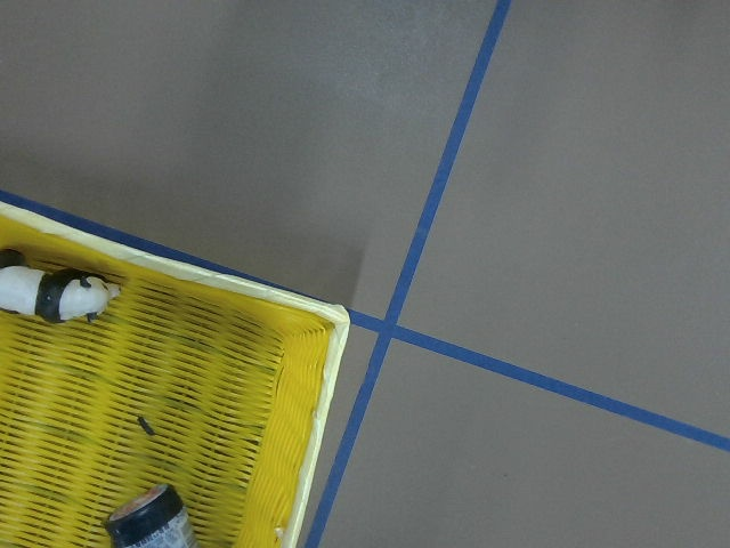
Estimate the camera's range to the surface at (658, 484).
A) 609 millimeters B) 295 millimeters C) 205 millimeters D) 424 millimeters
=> D
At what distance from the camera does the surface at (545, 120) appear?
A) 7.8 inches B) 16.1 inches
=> B
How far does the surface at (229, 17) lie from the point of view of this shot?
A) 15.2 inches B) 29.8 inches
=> A
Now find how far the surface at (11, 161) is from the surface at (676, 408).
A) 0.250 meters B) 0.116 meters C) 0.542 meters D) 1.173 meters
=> C
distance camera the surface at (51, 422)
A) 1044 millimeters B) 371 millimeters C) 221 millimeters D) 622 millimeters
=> B
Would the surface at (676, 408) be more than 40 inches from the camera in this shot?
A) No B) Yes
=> A
